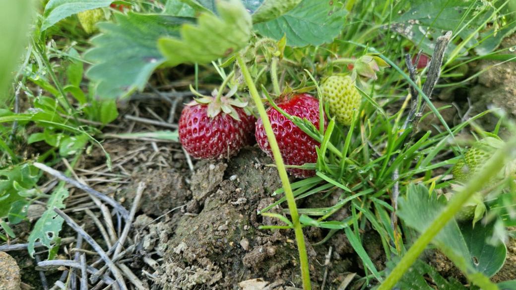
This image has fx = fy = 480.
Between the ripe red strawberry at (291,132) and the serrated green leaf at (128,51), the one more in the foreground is the serrated green leaf.
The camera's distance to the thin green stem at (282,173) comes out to 0.160 m.
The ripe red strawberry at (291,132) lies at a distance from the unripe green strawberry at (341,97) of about 0.030 m.
